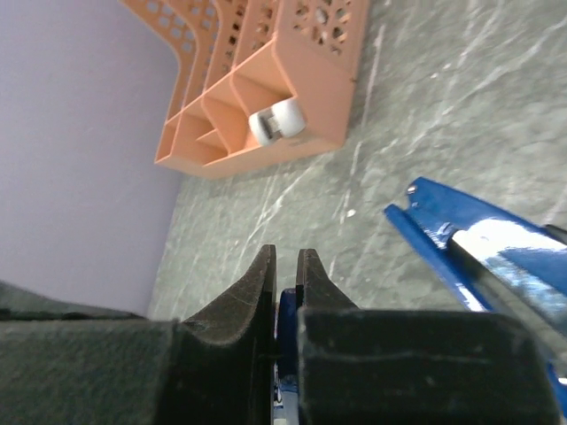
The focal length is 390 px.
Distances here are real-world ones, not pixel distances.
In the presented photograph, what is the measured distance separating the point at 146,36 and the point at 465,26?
0.65 m

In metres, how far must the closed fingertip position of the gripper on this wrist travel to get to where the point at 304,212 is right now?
0.22

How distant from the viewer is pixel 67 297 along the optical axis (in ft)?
2.24

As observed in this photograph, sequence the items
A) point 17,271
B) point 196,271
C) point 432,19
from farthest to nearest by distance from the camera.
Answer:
1. point 17,271
2. point 196,271
3. point 432,19

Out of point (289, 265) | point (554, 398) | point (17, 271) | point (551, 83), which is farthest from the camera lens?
point (17, 271)

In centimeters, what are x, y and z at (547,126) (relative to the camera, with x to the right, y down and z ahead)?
(14.2, -4.6, 19.6)

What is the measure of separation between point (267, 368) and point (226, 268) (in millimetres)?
417

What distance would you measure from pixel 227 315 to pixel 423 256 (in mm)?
149

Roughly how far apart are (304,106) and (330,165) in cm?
6.2

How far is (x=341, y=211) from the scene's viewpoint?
0.32 meters

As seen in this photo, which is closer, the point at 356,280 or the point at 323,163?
the point at 356,280

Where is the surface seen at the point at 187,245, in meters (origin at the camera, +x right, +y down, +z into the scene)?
(-0.154, 0.054, 0.632)

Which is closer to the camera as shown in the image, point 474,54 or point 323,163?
point 474,54

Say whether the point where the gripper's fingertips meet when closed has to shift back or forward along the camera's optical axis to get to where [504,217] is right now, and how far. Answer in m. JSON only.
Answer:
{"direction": "forward", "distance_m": 0.029}

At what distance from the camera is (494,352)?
31mm

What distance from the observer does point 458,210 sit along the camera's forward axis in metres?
0.20

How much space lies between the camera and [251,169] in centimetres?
49.7

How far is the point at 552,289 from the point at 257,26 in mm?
359

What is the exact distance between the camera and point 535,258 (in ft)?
0.53

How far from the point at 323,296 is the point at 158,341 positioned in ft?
0.21

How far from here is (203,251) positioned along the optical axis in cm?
57.0

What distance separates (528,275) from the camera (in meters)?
0.16

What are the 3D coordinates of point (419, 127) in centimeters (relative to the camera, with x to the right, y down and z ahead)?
(9.9, -6.2, 27.4)

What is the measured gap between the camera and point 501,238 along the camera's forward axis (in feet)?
0.58

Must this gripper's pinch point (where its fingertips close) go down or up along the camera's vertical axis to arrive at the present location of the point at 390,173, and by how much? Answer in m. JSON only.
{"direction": "up", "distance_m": 0.048}

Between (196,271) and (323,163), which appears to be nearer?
(323,163)

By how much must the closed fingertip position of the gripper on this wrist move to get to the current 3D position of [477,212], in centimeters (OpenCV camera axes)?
(9.6, -1.8, 4.2)
